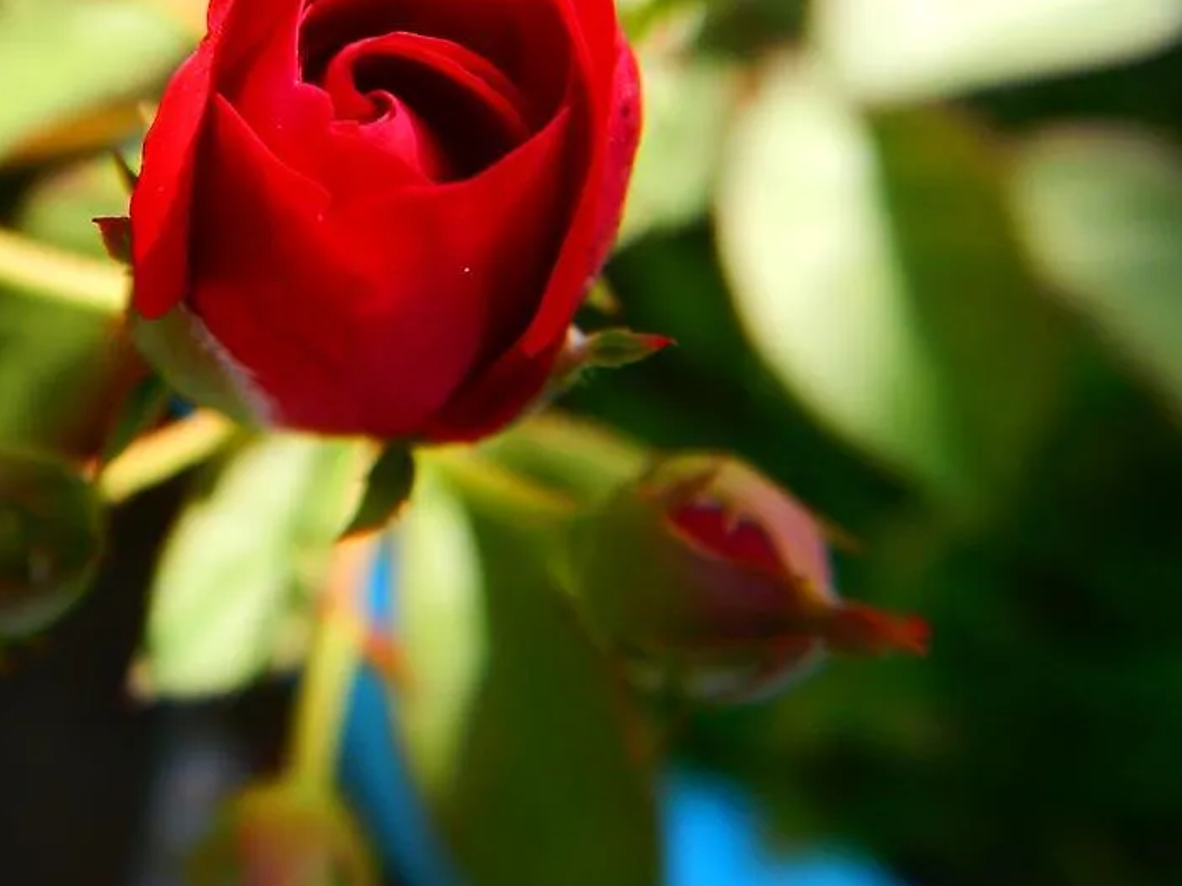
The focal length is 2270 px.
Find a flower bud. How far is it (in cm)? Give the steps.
Location: (721, 583)
Edge pixels: (575, 528), (923, 649)
Span in pixels = sqrt((923 - 575)^2 + (649 - 528)^2) = 368 px
Real span ≈ 2.6 cm
Distance = focal length * real span / span in pixels = 2270 * 2.6 / 368 = 16.0 cm
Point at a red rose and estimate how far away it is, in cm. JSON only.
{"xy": [388, 149], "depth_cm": 14.0}
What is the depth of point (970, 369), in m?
0.22
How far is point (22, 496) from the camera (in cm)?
16.5
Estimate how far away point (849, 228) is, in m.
0.23
